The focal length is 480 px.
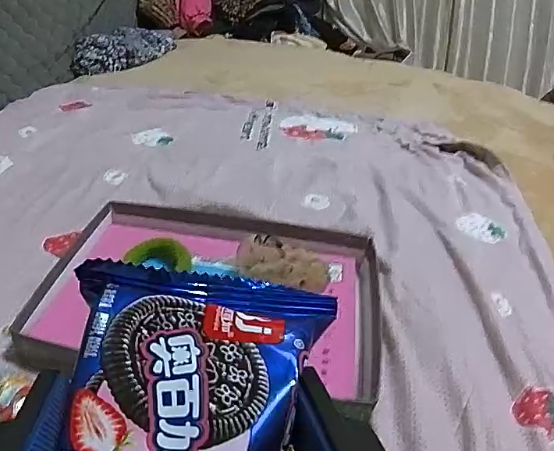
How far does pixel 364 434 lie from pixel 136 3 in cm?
186.3

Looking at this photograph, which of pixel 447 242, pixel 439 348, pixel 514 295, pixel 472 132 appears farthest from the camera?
pixel 472 132

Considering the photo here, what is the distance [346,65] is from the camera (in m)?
1.443

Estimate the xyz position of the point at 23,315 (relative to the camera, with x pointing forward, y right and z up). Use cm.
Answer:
(36.7, -21.7, -7.7)

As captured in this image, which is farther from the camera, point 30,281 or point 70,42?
point 70,42

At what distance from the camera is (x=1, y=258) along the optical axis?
45.8 centimetres

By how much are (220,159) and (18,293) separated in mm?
364

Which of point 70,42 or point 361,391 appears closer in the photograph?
point 361,391

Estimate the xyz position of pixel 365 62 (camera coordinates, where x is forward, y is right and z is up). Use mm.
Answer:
(1525, 311, 537)

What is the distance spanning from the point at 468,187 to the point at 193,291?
2.235 ft

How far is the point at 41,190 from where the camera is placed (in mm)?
586

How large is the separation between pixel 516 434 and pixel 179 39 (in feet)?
5.467

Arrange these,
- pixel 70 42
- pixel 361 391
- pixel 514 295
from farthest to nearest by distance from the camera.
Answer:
pixel 70 42 → pixel 514 295 → pixel 361 391

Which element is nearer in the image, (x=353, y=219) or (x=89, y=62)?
(x=353, y=219)

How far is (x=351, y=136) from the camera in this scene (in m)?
0.836

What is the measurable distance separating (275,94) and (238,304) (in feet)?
3.343

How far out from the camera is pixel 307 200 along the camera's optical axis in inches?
24.26

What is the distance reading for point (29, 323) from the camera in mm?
375

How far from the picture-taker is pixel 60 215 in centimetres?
54.3

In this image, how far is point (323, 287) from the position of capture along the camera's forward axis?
1.414 feet

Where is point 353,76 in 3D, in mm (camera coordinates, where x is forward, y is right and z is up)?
(1305, 228, 415)

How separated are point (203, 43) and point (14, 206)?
48.28 inches

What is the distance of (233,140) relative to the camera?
77.2 centimetres
